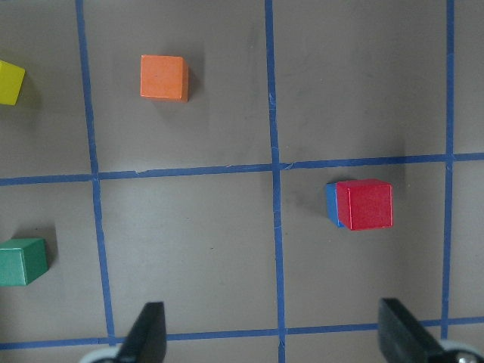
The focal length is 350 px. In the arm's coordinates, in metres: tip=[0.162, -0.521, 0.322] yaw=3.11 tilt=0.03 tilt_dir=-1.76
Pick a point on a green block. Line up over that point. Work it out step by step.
Green block: at (23, 255)
Where the gripper would land: (252, 209)
Offset right in the image ≈ -0.292 m
Offset up in the image ≈ -0.047 m
Image right, in the arm's axes = (cos(yaw), sin(yaw)) = (cos(3.11), sin(3.11)) = (-1.000, 0.032)
Image up, in the arm's axes = (-sin(yaw), cos(yaw)) = (-0.032, -1.000)
Move = offset right × image right + offset up × image up = -0.292 × (-1.000, 0.032) + (-0.047) × (-0.032, -1.000) = (0.294, 0.038) m
New position = tip + move = (0.162, -0.521) + (0.294, 0.038) = (0.456, -0.483) m
Distance to move = √(0.294² + 0.038²) = 0.296 m
Lined up to begin with (within 0.02 m)? 0.296 ≥ 0.02, so no
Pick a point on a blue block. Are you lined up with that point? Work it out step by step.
Blue block: at (331, 202)
Where the gripper would land: (252, 209)
Offset right in the image ≈ 0.103 m
Offset up in the image ≈ 0.010 m
Image right, in the arm's axes = (cos(yaw), sin(yaw)) = (cos(3.11), sin(3.11)) = (-1.000, 0.032)
Image up, in the arm's axes = (-sin(yaw), cos(yaw)) = (-0.032, -1.000)
Move = offset right × image right + offset up × image up = 0.103 × (-1.000, 0.032) + 0.010 × (-0.032, -1.000) = (-0.103, -0.007) m
New position = tip + move = (0.162, -0.521) + (-0.103, -0.007) = (0.059, -0.528) m
Distance to move = √((-0.103)² + (-0.007)²) = 0.103 m
Lined up (within 0.02 m)? 0.103 ≥ 0.02, so no
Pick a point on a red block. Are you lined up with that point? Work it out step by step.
Red block: at (365, 200)
Where the gripper would land: (252, 209)
Offset right in the image ≈ 0.122 m
Offset up in the image ≈ 0.021 m
Image right, in the arm's axes = (cos(yaw), sin(yaw)) = (cos(3.11), sin(3.11)) = (-1.000, 0.032)
Image up, in the arm's axes = (-sin(yaw), cos(yaw)) = (-0.032, -1.000)
Move = offset right × image right + offset up × image up = 0.122 × (-1.000, 0.032) + 0.021 × (-0.032, -1.000) = (-0.123, -0.017) m
New position = tip + move = (0.162, -0.521) + (-0.123, -0.017) = (0.039, -0.538) m
Distance to move = √((-0.123)² + (-0.017)²) = 0.124 m
Lined up (within 0.02 m)? 0.124 ≥ 0.02, so no
